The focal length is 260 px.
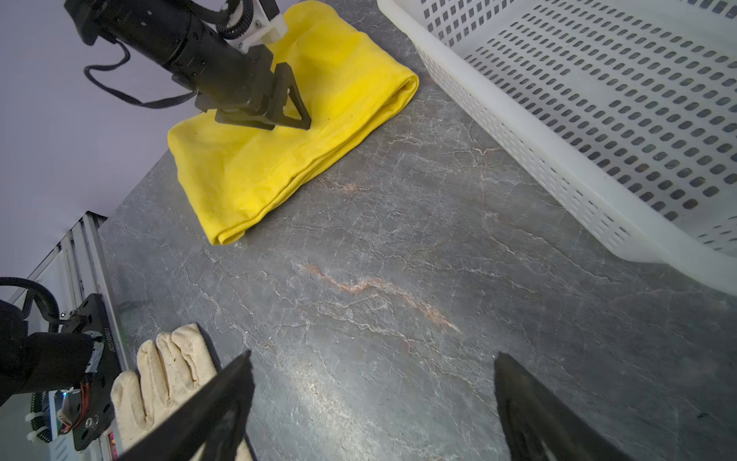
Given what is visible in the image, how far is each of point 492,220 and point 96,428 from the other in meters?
0.50

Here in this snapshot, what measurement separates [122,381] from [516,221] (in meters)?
0.48

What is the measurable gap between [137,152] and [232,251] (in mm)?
358

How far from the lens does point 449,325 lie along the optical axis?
22.2 centimetres

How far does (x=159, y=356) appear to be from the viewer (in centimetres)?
31.8

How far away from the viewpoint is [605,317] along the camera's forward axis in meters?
0.19

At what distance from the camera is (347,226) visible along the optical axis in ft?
0.97

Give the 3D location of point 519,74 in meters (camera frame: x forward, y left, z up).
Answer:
(0.287, -0.168, 0.158)

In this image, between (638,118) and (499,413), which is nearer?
(499,413)

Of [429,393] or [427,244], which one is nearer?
[429,393]

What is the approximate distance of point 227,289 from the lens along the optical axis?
32.6cm

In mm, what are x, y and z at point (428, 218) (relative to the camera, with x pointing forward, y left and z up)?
(264, -62, 8)

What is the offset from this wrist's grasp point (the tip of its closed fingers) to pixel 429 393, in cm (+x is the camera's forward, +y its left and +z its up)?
(11.4, -4.9, -7.6)

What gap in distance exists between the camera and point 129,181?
1.743 feet

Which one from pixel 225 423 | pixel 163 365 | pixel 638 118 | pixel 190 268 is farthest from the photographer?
pixel 190 268

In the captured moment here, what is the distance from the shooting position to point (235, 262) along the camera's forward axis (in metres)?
0.34

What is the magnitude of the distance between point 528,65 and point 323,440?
0.41 meters

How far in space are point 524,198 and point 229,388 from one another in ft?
0.84

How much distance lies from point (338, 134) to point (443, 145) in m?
0.13

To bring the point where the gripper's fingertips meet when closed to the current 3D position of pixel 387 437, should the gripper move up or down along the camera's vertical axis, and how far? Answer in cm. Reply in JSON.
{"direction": "down", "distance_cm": 10.8}

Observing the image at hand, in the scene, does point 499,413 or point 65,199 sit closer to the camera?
point 499,413

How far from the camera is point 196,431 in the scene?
0.07 m

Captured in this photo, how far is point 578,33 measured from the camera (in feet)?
0.92

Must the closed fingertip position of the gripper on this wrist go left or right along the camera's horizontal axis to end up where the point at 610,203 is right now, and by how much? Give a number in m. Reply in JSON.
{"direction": "right", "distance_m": 0.115}

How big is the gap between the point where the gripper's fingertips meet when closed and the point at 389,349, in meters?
0.15

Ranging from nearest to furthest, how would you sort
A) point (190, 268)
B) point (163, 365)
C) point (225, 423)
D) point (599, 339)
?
point (225, 423) → point (599, 339) → point (163, 365) → point (190, 268)

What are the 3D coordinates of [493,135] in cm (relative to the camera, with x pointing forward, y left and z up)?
(25.0, -12.2, 8.2)
